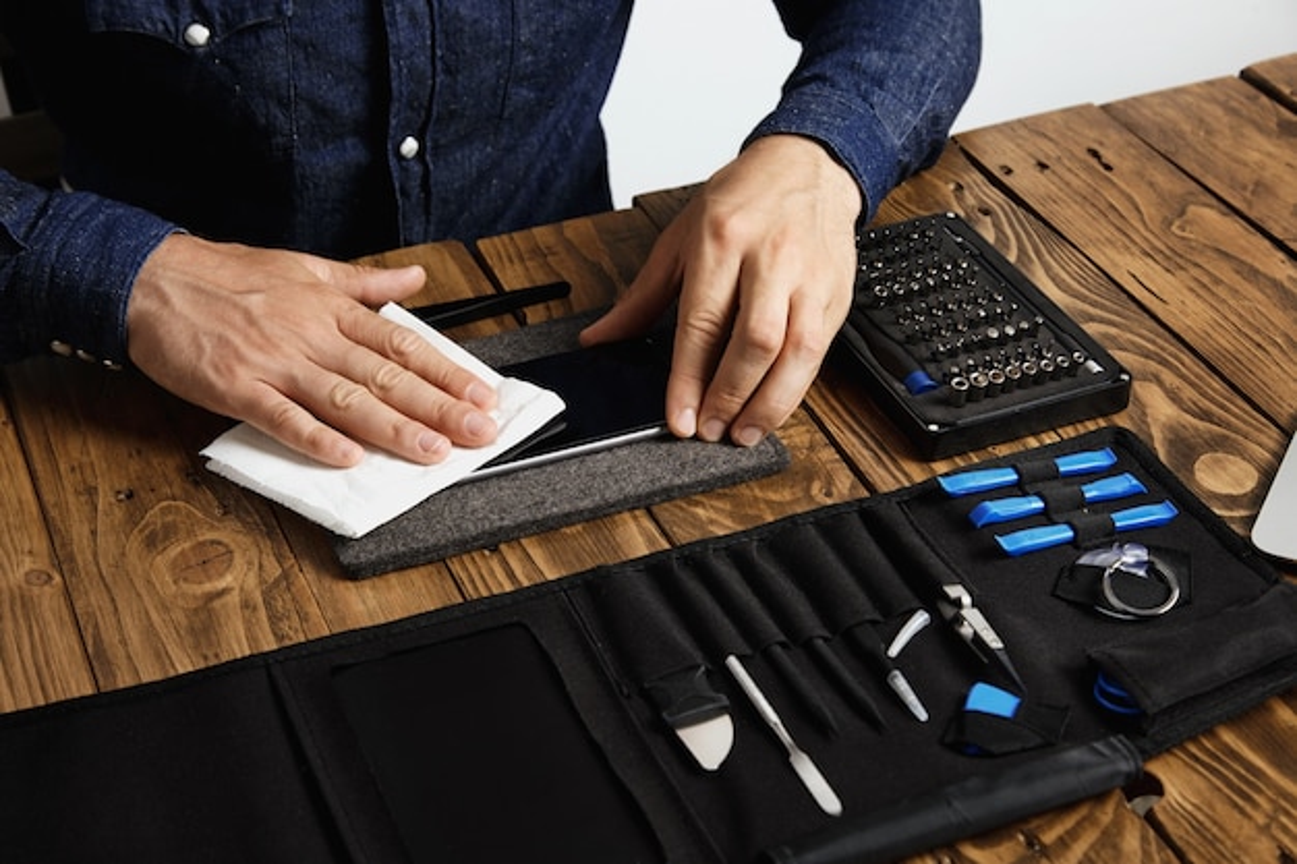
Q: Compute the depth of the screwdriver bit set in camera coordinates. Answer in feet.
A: Estimated at 4.6 feet.
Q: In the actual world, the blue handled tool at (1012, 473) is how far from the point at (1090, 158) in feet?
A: My estimate is 1.3 feet.
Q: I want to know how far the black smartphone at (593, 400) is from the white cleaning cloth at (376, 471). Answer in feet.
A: Looks like 0.4 feet.
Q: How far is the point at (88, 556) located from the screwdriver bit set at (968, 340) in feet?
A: Looks like 1.6 feet.
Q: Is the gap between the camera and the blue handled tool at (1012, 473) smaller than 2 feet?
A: no
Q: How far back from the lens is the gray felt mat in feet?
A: Depth: 4.4 feet.
